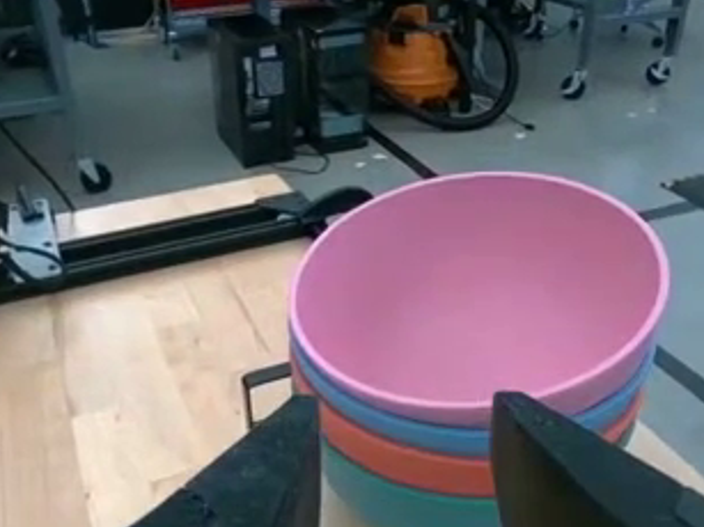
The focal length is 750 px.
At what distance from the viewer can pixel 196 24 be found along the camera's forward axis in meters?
4.45

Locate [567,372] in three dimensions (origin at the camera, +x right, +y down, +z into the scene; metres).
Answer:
(0.095, 0.049, 0.329)

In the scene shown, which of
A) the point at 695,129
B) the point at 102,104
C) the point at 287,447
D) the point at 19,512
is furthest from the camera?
the point at 102,104

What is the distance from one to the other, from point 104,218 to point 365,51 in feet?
7.76

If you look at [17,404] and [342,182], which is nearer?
[17,404]

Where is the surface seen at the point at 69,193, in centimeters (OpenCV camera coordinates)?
(-107.3, -26.3, 279.7)

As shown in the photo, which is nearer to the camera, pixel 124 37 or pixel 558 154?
pixel 558 154

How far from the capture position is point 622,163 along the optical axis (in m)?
3.04

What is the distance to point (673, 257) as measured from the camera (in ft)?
8.04

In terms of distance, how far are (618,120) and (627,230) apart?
336.8cm

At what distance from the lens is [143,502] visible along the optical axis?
21.13 inches

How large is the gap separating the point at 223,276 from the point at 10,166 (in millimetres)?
2552

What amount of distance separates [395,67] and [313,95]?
467 millimetres

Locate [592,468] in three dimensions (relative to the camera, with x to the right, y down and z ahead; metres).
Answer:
(0.026, 0.022, 0.079)

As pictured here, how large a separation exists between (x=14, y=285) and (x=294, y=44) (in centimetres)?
231.6

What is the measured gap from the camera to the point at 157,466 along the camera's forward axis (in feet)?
1.86

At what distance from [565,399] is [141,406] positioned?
1.519 feet

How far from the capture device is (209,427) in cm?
60.3

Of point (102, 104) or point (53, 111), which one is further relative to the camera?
point (102, 104)

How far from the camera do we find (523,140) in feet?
10.61

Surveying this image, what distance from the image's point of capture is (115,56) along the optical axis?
171.87 inches

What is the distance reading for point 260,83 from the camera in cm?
292.1

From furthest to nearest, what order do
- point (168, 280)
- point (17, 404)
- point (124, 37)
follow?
point (124, 37), point (168, 280), point (17, 404)
